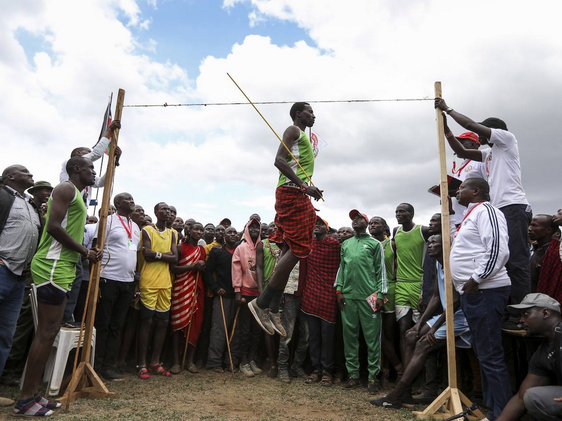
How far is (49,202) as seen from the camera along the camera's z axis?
4280mm

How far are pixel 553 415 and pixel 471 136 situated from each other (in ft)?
12.5

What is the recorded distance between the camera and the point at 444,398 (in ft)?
14.6

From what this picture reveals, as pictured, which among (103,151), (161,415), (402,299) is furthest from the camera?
(402,299)

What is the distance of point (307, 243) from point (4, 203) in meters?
3.09

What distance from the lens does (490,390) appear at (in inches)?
163

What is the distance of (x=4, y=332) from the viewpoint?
4.35 meters

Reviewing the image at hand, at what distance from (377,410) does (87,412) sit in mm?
3108

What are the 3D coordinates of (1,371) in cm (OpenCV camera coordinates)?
(-290, 168, 443)

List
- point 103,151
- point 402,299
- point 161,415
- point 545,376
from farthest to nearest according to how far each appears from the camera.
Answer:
1. point 402,299
2. point 103,151
3. point 161,415
4. point 545,376

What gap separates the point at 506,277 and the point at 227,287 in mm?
4350

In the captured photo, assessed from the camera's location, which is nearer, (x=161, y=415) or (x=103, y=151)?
(x=161, y=415)

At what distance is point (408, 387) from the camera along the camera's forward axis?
17.5 feet

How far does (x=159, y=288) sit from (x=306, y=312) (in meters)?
2.31

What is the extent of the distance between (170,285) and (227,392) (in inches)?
76.6

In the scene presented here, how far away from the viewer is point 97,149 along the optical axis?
16.7 feet

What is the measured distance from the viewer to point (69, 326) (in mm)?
5105

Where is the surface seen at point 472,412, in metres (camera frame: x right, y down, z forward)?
(1.91, 2.02, 4.34)

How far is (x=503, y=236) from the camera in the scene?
4116 millimetres

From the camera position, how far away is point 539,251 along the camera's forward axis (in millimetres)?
5587

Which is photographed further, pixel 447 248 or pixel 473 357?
pixel 473 357

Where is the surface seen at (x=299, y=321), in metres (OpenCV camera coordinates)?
(0.30, 1.82, 7.06)

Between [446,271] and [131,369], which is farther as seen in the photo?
[131,369]
